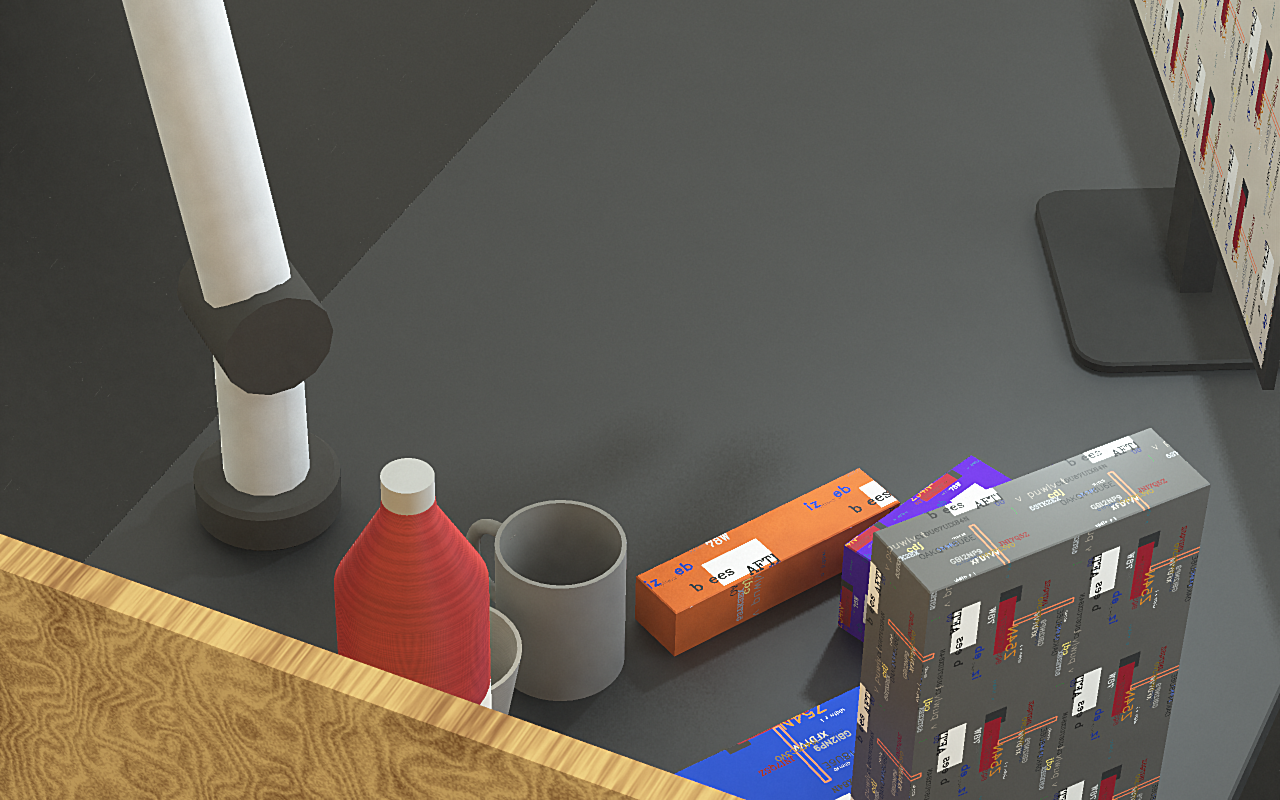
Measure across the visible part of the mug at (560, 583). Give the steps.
Physical size ~ 12.8 cm
Edge pixels: (535, 504), (596, 692)
Size in the image = sqrt((596 - 535)**2 + (692 - 504)**2) = 198 px
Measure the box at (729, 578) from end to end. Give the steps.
Physical size ~ 19.7 cm
Edge pixels: (641, 623), (893, 497)
Size in the image = sqrt((893 - 641)**2 + (623 - 497)**2) = 282 px
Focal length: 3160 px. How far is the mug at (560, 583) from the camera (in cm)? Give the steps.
Distance from the camera = focal length * physical size / size in the image = 3160 * 12.8 / 198 = 204.3 cm
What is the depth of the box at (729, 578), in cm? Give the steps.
Distance from the camera = focal length * physical size / size in the image = 3160 * 19.7 / 282 = 220.8 cm
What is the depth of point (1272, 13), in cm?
205.2
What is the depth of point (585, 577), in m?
2.08
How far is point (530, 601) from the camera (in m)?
2.00
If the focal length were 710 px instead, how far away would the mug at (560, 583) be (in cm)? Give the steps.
Distance from the camera = focal length * physical size / size in the image = 710 * 12.8 / 198 = 45.9 cm
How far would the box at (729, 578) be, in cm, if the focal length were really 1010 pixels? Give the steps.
Distance from the camera = focal length * physical size / size in the image = 1010 * 19.7 / 282 = 70.6 cm
